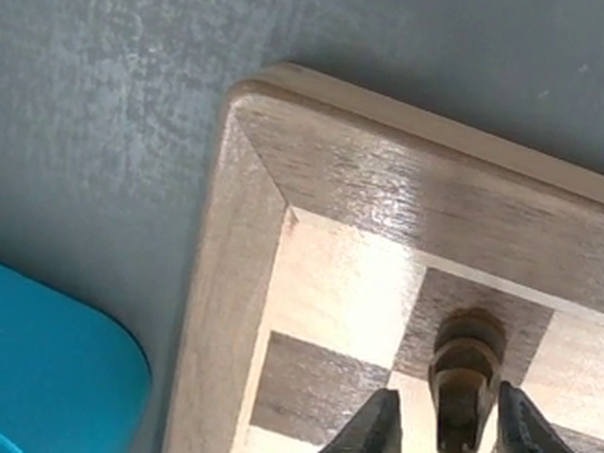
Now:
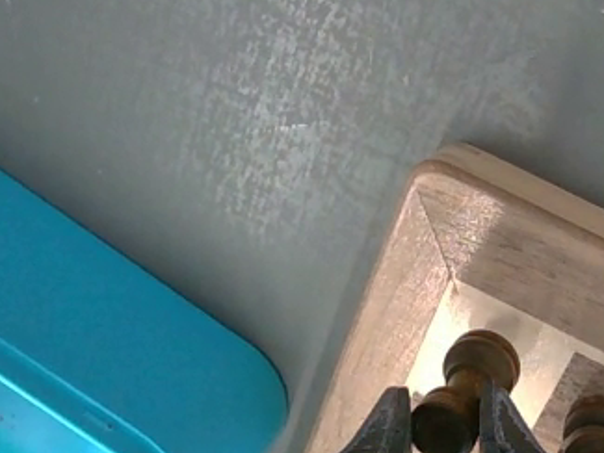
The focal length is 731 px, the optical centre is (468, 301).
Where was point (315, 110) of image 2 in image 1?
[117, 42]
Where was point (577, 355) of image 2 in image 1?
[430, 270]
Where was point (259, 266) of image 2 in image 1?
[89, 224]
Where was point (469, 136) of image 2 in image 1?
[289, 53]
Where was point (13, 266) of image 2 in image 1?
out of view
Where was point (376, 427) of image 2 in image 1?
on the gripper
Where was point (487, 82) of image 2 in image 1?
out of view
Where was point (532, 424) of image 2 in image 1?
[398, 347]
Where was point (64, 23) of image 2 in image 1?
out of view
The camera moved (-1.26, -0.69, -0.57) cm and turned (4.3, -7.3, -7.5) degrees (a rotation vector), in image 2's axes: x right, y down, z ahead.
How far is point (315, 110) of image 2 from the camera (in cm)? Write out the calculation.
In image 1: (117, 42)
Lens distortion: small
With the camera's turn undone = (117, 42) rotated by (-4.3, 7.3, 7.5) degrees = (262, 78)
Shift in x = 262 - 315 = -53 px
Pixels from centre = 262 - 468 = -206 px
Depth = (focal length × move right - pixels from centre × move ahead) / shift = (731 × (-1.26) - (-206) × (-0.57)) / (-53) = (-921.06 - 117.42) / (-53) = -1038.48 / (-53) = 19.6 cm
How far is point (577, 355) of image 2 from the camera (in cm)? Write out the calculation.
In image 1: (430, 270)
Lens distortion: small
With the camera's turn undone = (430, 270) rotated by (-4.3, 7.3, 7.5) degrees = (524, 326)
Shift in x = 524 - 577 = -53 px
Pixels from centre = 524 - 468 = 56 px
Depth = (focal length × move right - pixels from centre × move ahead) / shift = (731 × (-1.26) - 56 × (-0.57)) / (-53) = (-921.06 - (-31.92)) / (-53) = -889.14 / (-53) = 16.8 cm
